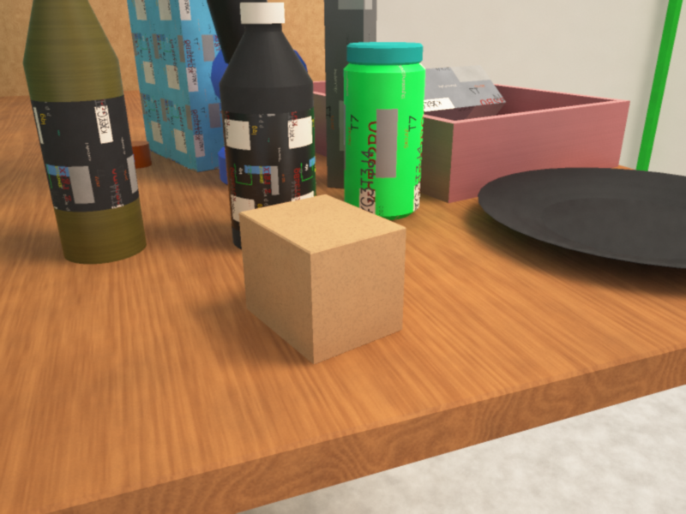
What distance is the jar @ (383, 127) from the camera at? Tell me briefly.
That's 463 mm.
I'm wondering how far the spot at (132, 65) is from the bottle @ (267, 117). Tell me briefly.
Somewhere around 1132 mm.
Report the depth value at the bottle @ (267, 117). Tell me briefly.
Around 393 mm.
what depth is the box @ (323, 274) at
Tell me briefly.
It's roughly 279 mm from the lens.
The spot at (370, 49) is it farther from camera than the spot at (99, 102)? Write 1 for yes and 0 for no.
1
